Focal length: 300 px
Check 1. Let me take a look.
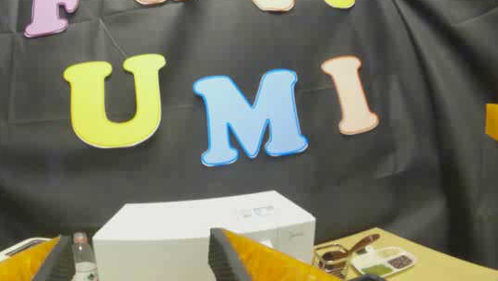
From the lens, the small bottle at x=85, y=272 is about 58.5 cm away.
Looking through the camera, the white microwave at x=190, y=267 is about 54.4 cm away.
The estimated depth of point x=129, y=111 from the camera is 89.0 cm.
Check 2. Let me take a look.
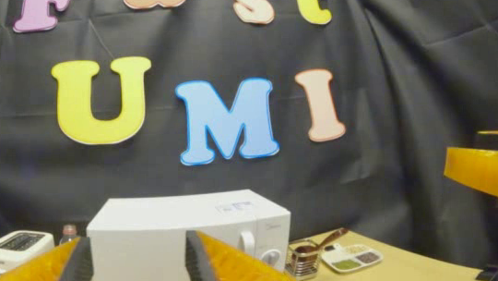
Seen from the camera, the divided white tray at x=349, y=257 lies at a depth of 86.6 cm.
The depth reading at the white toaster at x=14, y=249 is 49.1 cm.
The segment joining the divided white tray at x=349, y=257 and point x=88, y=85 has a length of 110.8 cm.
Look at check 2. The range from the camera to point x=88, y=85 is 87.8 cm.
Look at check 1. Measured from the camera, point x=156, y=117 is 91.2 cm away.
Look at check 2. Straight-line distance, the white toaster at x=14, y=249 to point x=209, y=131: 76.0 cm.
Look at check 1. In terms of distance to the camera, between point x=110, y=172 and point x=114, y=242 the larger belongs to point x=110, y=172.
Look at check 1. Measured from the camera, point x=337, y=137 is 107.9 cm away.
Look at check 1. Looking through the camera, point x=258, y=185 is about 99.9 cm away.
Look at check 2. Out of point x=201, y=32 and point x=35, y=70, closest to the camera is point x=35, y=70.
